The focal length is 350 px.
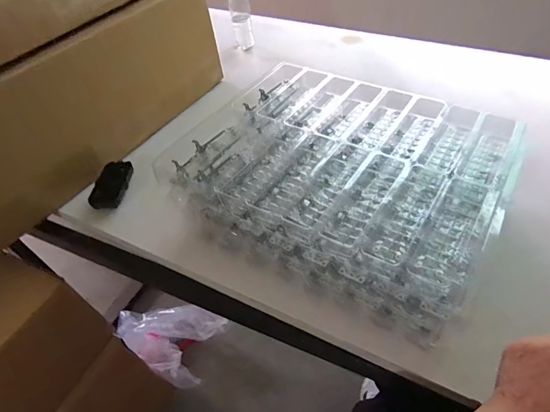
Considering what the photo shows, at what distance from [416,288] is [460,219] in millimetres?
126

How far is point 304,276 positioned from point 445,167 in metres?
0.250

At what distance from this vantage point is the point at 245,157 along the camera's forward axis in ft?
1.789

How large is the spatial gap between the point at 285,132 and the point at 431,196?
251mm

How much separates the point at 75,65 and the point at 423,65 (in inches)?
30.46

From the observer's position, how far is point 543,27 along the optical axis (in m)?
1.429

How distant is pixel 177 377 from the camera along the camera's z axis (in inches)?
41.93

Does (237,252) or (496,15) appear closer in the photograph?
(237,252)

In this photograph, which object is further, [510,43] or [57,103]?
[510,43]

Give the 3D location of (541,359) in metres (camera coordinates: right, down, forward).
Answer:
(0.219, 0.126, 0.265)

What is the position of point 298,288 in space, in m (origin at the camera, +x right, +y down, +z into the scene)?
(0.033, 0.116, 0.483)

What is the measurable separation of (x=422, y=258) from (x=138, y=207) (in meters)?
0.473

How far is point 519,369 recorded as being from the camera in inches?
10.85

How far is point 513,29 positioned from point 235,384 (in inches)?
69.11

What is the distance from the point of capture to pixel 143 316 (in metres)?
1.237

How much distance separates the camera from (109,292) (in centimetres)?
135.7

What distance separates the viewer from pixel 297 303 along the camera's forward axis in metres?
0.477

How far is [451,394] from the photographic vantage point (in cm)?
38.5

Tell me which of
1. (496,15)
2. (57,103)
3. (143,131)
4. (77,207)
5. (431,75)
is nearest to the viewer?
(77,207)

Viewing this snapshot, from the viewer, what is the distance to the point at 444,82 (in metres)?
0.918

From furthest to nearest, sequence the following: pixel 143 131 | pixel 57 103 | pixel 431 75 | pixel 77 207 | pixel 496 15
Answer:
pixel 496 15 → pixel 431 75 → pixel 143 131 → pixel 57 103 → pixel 77 207

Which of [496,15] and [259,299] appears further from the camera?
[496,15]

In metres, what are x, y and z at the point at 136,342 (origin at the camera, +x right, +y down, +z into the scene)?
(-0.454, 0.450, 1.158)
